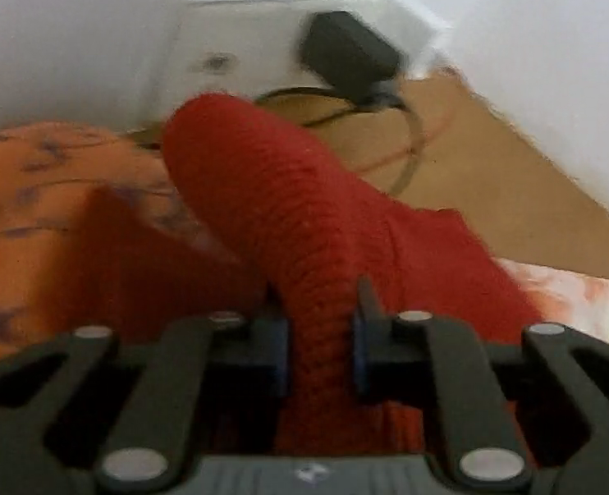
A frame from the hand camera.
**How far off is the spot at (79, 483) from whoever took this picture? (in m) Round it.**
0.06 metres

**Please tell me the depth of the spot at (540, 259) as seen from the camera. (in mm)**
508 millimetres

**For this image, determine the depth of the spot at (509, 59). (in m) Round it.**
0.64 metres

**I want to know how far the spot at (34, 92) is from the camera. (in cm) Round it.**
30 centimetres

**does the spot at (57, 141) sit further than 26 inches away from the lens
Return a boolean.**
False

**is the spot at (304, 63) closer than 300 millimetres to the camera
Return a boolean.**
False

